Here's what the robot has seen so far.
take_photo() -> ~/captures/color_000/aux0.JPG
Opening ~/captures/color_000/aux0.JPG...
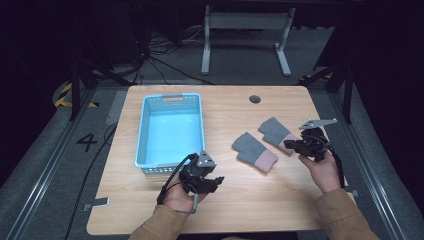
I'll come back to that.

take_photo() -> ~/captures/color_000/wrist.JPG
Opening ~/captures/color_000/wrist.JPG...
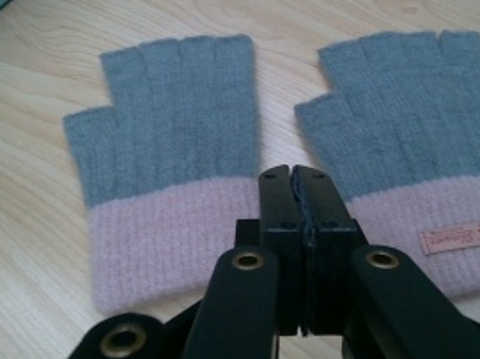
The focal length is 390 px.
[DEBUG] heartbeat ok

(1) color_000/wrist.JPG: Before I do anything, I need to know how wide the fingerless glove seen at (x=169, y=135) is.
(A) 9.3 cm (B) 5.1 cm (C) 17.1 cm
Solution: (A)
